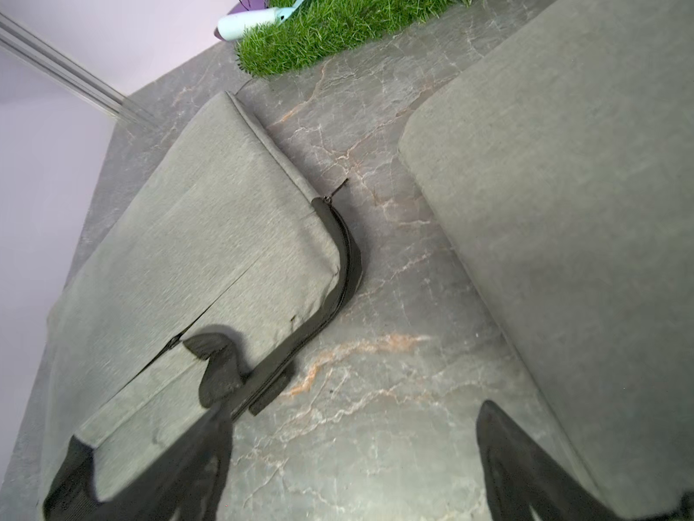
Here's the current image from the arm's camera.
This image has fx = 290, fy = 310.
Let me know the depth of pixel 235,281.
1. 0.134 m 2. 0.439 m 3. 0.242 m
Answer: 3. 0.242 m
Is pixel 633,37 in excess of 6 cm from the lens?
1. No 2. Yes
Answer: 2. Yes
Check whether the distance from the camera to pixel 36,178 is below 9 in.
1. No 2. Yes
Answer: 1. No
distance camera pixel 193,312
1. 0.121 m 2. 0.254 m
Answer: 2. 0.254 m
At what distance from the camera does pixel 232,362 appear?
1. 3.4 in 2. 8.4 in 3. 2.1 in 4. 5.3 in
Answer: 2. 8.4 in
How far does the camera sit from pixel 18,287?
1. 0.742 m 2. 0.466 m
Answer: 2. 0.466 m
